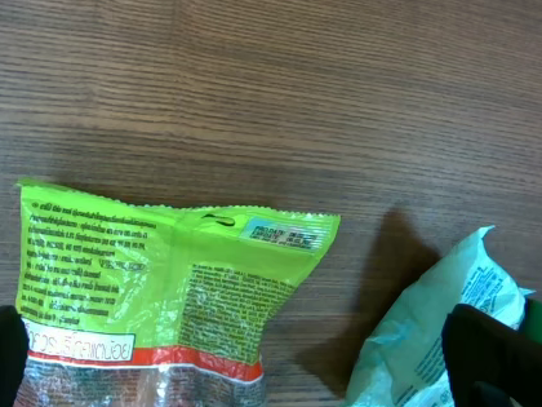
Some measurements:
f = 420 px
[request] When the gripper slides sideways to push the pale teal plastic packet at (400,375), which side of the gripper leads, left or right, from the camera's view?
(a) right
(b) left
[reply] a
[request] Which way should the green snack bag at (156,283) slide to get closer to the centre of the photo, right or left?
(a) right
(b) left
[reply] a
